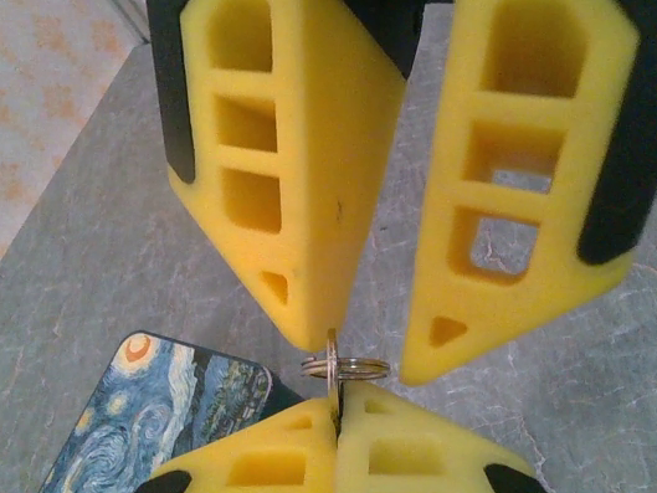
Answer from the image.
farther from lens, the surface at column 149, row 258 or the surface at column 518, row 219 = surface at column 149, row 258
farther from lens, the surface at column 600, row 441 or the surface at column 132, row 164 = surface at column 132, row 164
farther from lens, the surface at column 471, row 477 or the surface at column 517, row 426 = surface at column 517, row 426
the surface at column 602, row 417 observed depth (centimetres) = 28.5
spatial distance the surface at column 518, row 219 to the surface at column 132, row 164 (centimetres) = 60.2
